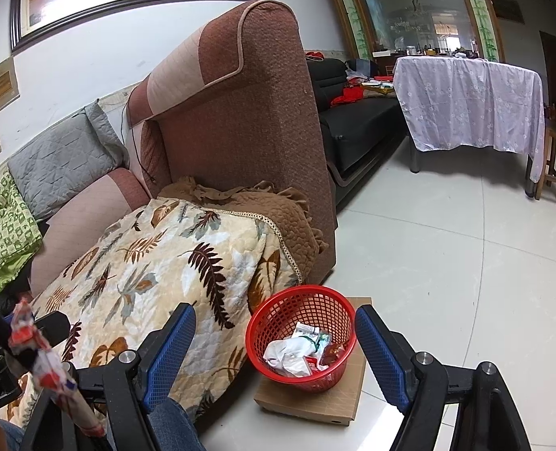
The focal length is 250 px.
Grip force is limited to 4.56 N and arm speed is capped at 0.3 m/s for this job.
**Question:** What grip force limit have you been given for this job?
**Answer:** The grip force limit is 4.56 N.

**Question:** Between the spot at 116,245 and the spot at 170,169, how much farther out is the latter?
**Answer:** The spot at 170,169 is farther from the camera than the spot at 116,245 by 37.5 centimetres.

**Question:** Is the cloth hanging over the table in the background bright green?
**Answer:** No, it is a pale whitish cloth.

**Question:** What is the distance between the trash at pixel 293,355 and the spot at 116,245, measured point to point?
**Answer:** The 3D distance between the trash at pixel 293,355 and the spot at 116,245 comes to 65.0 centimetres.

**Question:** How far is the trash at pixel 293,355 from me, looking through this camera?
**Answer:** The scene depth at the trash at pixel 293,355 is 41.8 centimetres.

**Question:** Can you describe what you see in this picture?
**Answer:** Your two gripper fingers with blue pads are open toward a red basket holding crumpled white material, beside a sofa draped with a leaf-patterned cover in a room with a pale tiled floor.

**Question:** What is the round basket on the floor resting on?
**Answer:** The basket is resting on a flat brown box.

